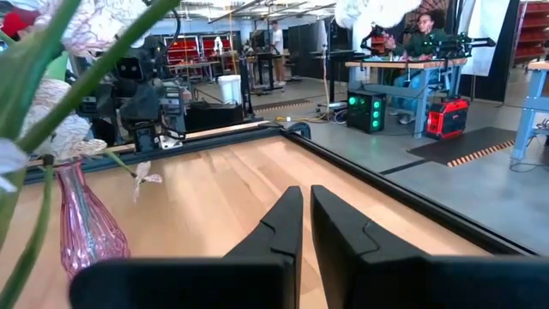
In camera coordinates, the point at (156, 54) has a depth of 53 centimetres.
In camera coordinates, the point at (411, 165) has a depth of 258 centimetres.
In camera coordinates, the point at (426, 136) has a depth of 324 centimetres.
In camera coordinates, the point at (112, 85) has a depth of 48 centimetres.
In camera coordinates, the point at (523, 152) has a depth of 254 centimetres.
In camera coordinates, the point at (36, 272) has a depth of 34 centimetres.
